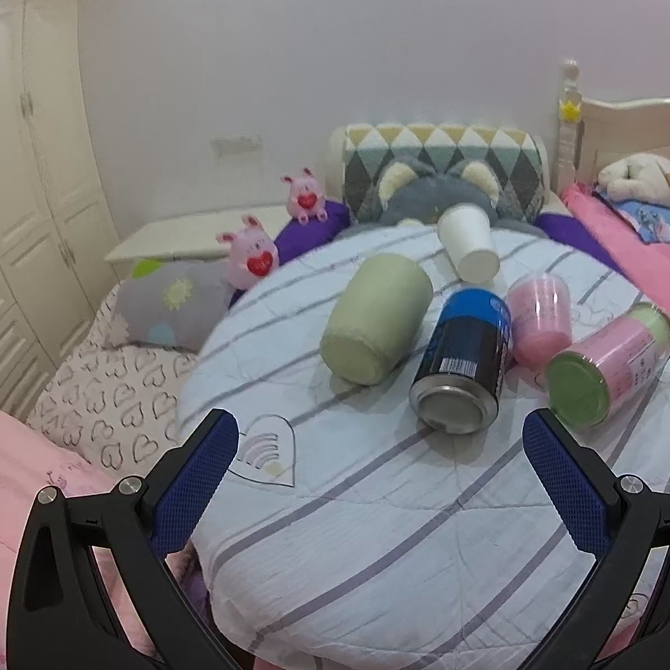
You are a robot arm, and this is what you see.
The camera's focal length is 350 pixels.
What's the camera depth reading for the pink plastic cup? I need it in mm.
278 mm.

Would you mind estimating how wide the blue-black can is? I need it in mm.
59 mm.

